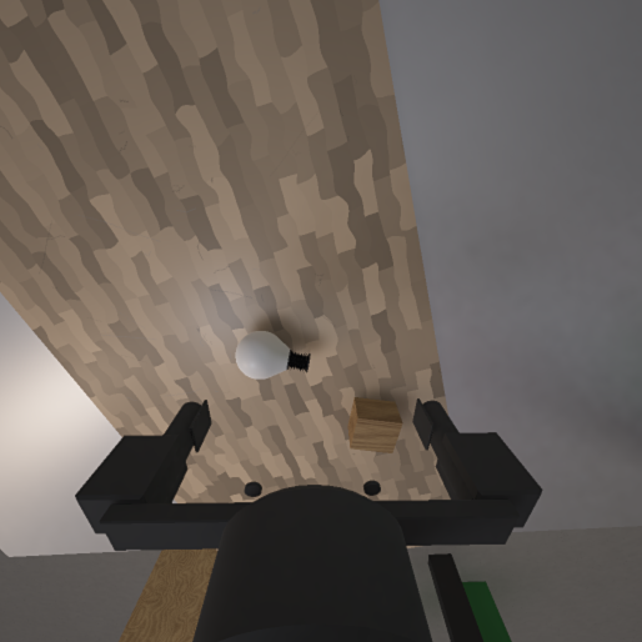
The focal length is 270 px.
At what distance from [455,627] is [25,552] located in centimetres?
224.1

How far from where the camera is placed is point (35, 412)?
267 millimetres

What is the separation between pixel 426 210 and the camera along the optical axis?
0.191m

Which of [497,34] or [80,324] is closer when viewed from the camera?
[497,34]

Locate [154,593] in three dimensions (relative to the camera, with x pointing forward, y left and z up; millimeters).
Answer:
(871, 563, -921)

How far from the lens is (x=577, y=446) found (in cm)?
27.6

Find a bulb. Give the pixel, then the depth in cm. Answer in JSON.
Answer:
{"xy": [267, 356], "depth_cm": 19.7}

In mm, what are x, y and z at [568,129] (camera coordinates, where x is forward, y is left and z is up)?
(173, -154, 119)

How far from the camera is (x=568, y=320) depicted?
0.728 ft

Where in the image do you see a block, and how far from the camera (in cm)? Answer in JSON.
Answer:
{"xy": [374, 425], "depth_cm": 23.0}

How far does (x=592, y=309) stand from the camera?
0.218 m

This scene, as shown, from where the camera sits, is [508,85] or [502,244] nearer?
[508,85]

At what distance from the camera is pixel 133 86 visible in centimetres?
16.5

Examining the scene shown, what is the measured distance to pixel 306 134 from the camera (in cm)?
17.4

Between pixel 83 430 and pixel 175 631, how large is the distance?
0.989m

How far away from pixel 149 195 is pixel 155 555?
9.062 feet

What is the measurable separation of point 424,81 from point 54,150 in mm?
239

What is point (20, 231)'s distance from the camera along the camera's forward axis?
0.650 ft
